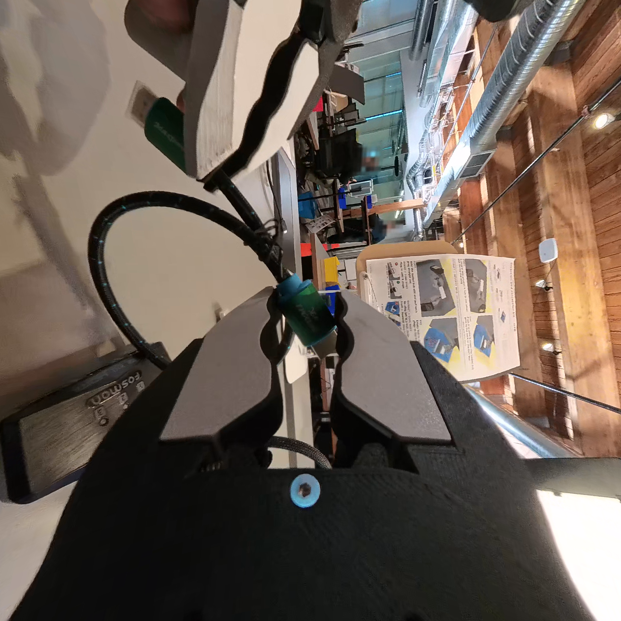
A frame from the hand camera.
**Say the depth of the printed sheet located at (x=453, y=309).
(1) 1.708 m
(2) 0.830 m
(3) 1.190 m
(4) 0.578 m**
4

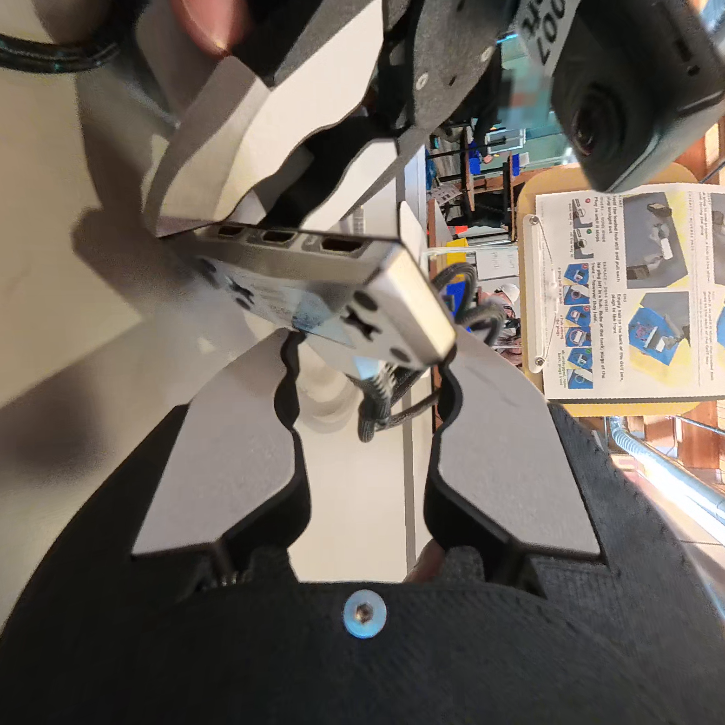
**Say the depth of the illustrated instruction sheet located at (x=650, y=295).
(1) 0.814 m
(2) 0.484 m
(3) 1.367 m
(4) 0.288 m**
2

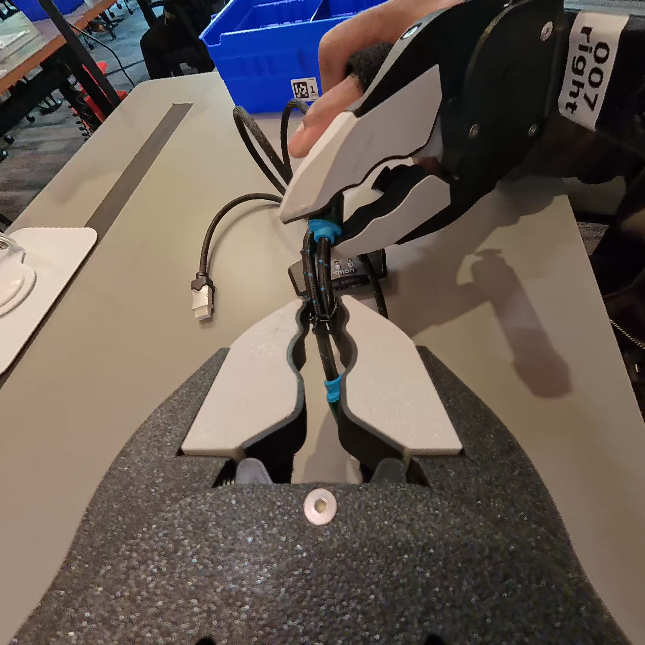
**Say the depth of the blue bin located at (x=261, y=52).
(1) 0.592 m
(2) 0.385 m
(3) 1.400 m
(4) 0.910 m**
2

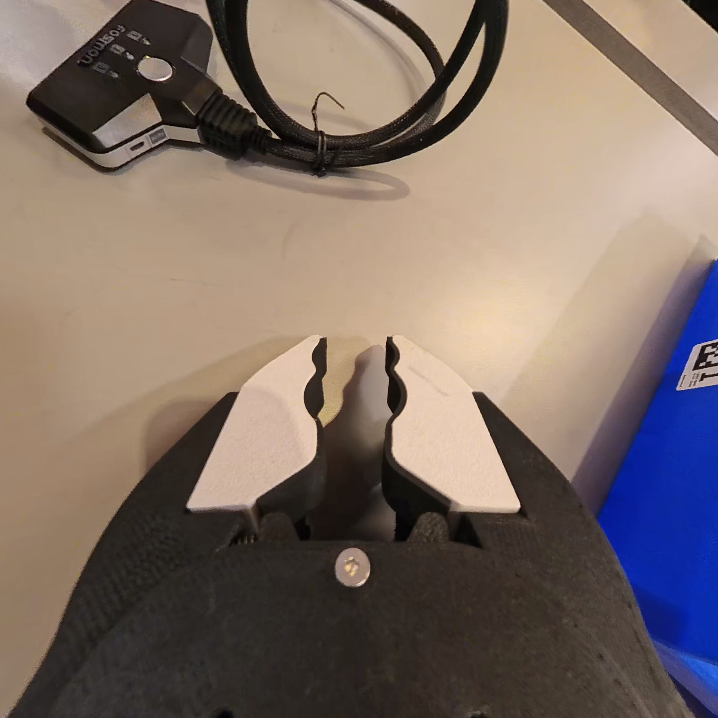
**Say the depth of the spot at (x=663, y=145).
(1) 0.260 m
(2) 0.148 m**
1

